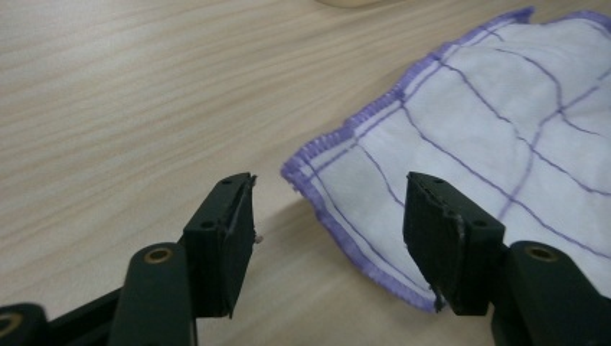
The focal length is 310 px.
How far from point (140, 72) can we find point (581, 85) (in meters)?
0.268

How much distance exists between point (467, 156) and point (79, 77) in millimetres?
208

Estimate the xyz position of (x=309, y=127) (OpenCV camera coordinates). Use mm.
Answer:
(2, -24, 166)

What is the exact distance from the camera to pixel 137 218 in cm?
13.1

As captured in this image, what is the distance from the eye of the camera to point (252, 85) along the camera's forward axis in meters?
0.172

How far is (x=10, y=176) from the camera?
12.9 centimetres

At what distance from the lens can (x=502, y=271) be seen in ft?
0.222

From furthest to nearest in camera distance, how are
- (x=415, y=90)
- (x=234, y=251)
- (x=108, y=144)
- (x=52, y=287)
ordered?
(x=415, y=90) → (x=108, y=144) → (x=52, y=287) → (x=234, y=251)

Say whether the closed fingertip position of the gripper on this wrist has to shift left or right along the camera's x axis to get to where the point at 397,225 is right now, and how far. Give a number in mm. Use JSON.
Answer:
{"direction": "right", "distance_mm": 32}

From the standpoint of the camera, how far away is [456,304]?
0.243 ft

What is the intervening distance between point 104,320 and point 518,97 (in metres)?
0.225

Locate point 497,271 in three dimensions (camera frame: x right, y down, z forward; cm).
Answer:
(4.3, 2.2, 6.9)

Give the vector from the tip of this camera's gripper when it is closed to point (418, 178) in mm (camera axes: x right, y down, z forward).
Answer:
(25, -6, -19)

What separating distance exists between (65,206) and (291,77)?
0.411 feet

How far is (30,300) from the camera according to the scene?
0.112m

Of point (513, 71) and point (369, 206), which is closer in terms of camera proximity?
point (369, 206)

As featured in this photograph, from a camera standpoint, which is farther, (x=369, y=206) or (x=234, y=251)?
(x=369, y=206)

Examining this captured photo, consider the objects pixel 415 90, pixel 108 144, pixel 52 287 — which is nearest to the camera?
pixel 52 287

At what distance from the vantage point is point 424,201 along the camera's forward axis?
0.087 metres

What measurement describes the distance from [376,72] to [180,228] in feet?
0.467

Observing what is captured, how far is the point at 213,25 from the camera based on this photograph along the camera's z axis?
18.8cm

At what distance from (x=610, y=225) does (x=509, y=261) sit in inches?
6.19

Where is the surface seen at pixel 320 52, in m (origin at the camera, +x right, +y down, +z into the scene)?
(0.009, -0.074, 0.192)

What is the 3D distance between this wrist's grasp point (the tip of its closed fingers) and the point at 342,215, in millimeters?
31

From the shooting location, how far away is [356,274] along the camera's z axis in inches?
5.34

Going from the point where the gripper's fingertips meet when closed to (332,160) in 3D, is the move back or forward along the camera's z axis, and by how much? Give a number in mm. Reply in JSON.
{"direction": "forward", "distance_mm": 31}

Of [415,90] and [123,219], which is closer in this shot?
[123,219]
